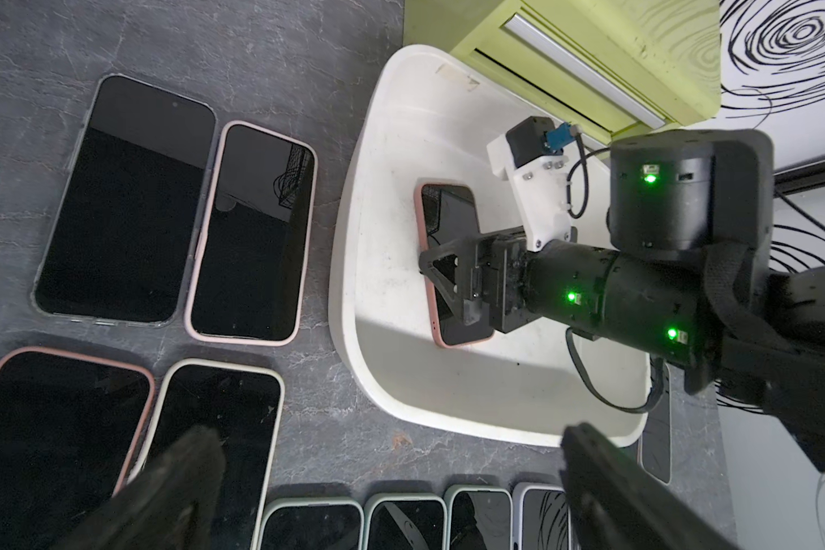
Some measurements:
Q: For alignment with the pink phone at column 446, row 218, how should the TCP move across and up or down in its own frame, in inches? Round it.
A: Move 2 in to the right and 3 in down.
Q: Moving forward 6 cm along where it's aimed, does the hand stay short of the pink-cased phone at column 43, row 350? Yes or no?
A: Yes.
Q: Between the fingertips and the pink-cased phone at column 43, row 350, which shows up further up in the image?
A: In the image, the pink-cased phone at column 43, row 350 appears further up.
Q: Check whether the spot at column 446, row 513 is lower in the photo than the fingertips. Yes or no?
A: Yes.
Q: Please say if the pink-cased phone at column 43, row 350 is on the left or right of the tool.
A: Left, that's it.
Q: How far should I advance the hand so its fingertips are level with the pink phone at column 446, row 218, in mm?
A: Roughly 281 mm ahead of the tips.
